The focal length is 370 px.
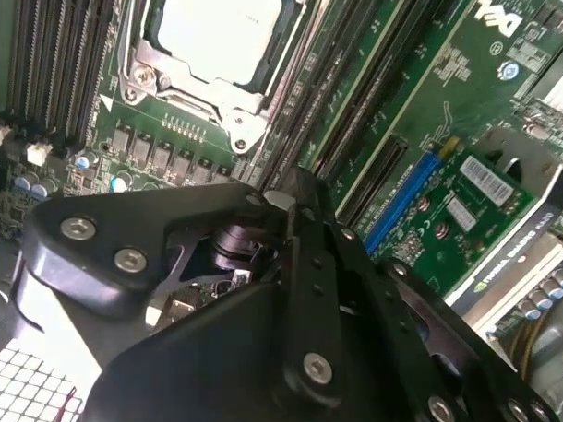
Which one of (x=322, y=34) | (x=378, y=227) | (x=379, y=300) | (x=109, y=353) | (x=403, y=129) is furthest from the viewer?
(x=378, y=227)

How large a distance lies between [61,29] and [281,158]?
113 millimetres

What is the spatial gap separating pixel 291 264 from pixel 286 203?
4.8cm

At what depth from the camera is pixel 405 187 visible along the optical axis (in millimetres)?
184

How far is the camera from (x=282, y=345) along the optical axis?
0.07 meters

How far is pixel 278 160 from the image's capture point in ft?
0.60

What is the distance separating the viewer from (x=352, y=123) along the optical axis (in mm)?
171

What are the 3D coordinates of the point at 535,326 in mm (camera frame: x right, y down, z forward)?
(155, 71, 221)

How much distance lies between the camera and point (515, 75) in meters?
0.16

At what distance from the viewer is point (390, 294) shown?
0.10 metres

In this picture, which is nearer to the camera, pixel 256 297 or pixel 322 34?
pixel 256 297

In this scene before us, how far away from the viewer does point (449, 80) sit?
0.16 meters

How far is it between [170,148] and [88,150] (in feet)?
0.14

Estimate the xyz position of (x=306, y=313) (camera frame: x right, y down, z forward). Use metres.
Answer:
(0.005, 0.022, 0.077)

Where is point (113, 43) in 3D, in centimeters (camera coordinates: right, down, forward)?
(-7.4, -7.4, 15.9)

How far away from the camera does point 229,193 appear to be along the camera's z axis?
0.12 meters

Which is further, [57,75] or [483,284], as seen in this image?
[57,75]

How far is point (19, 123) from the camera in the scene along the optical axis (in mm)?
172

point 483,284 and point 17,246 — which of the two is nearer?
point 483,284

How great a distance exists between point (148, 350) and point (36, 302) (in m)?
0.03

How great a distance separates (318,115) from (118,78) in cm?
9.4

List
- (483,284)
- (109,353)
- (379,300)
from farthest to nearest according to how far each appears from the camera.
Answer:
1. (483,284)
2. (379,300)
3. (109,353)

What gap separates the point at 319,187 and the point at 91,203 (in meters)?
0.10
